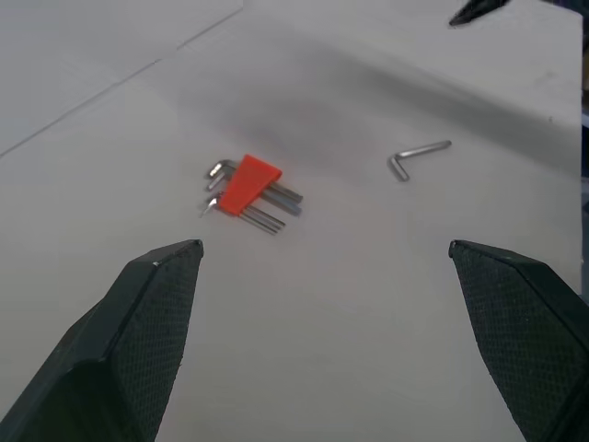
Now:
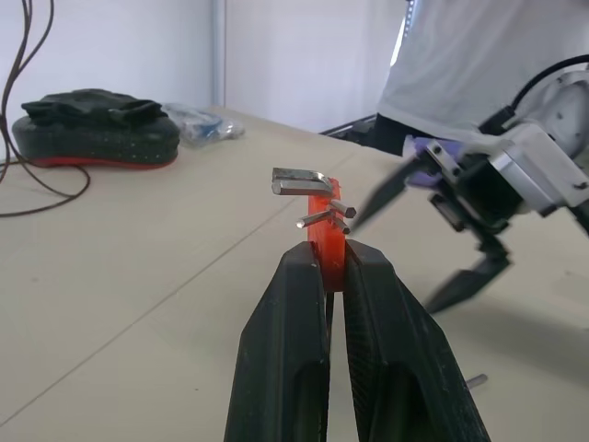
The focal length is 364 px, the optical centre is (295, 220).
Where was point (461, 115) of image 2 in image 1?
out of view
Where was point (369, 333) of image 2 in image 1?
on the gripper
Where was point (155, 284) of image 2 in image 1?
[142, 61]
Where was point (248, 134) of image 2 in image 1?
out of view
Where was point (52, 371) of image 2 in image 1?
[54, 124]
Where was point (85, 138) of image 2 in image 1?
out of view
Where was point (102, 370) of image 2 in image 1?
[102, 126]
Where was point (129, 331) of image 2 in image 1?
[122, 98]
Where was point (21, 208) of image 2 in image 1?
out of view
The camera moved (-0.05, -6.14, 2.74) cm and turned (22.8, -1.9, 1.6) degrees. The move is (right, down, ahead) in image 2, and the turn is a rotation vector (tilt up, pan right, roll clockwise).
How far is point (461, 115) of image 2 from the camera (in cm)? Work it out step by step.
In image 1: out of view, so can't triangulate
Depth by eye ≈ 85.1 cm
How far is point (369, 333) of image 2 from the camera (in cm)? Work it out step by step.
In image 1: it moves with the camera, so can't triangulate
Depth by eye ≈ 6.3 cm
